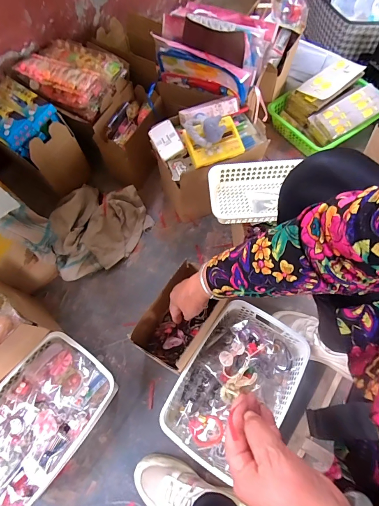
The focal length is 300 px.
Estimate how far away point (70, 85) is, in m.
0.767
